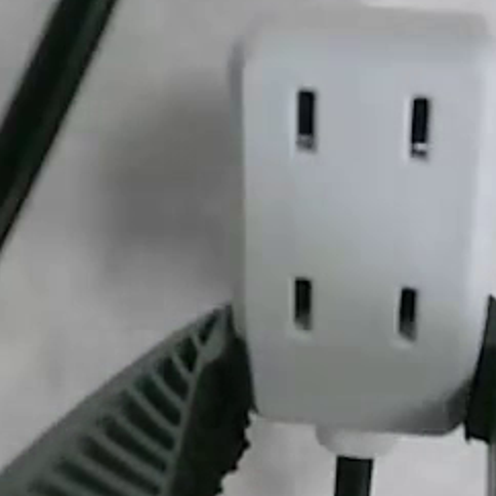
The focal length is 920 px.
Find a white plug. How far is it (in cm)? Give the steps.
Position in the image: (365, 105)
Endpoints: (242, 231), (486, 231)
Apparent size = 486 - 242 = 244 px
True size ≈ 2.7 cm
Depth = focal length × true size / apparent size = 920 × 2.7 / 244 = 10.2 cm
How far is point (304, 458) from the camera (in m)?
0.155
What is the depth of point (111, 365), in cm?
15.2
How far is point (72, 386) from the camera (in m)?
0.152
